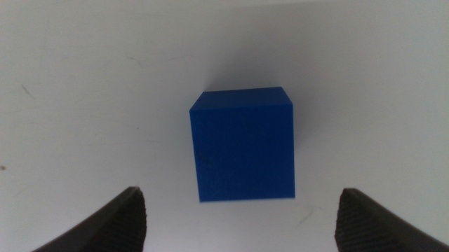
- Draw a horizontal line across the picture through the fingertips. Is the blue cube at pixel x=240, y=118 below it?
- no
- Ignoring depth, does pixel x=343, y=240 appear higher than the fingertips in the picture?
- no
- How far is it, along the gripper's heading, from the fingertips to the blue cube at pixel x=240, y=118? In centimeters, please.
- 3.9 centimeters
